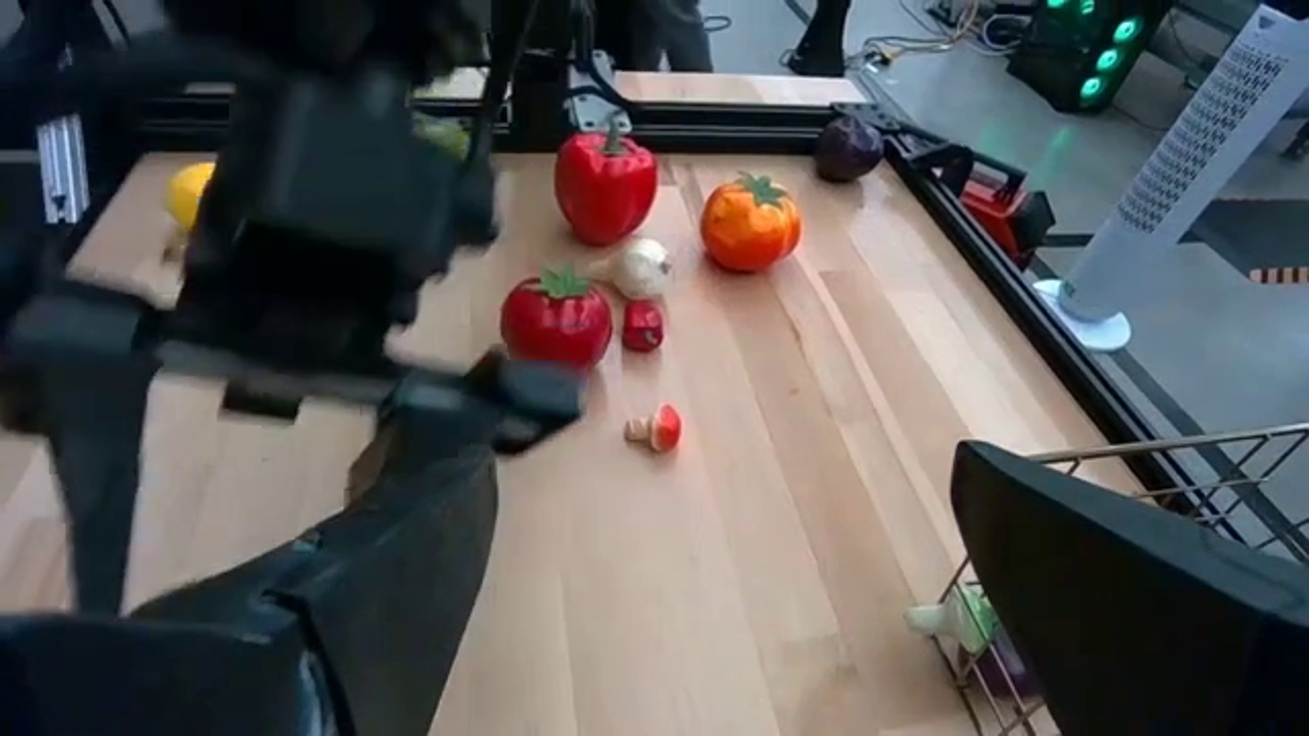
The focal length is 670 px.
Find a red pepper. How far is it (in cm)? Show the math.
Pixel: (606, 170)
Opposite edges: (561, 205), (653, 160)
Apparent span = √((653 - 561)² + (205 - 160)²) = 102 px
Real span ≈ 8.0 cm
Depth = focal length · real span / apparent span = 670 · 8.0 / 102 = 52.5 cm
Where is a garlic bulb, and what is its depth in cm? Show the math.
Pixel: (635, 268)
Opposite edges: (621, 252), (646, 297)
Apparent span = √((646 - 621)² + (297 - 252)²) = 51 px
Real span ≈ 3.8 cm
Depth = focal length · real span / apparent span = 670 · 3.8 / 51 = 49.9 cm
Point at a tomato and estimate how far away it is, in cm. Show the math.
Pixel: (751, 213)
Opposite edges: (706, 245), (792, 202)
Apparent span = √((792 - 706)² + (245 - 202)²) = 96 px
Real span ≈ 7.5 cm
Depth = focal length · real span / apparent span = 670 · 7.5 / 96 = 52.3 cm
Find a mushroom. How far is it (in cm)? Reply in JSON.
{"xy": [651, 430], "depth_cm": 41.5}
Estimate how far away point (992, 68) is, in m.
3.45
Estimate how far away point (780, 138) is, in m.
0.69
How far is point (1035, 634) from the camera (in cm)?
8.7
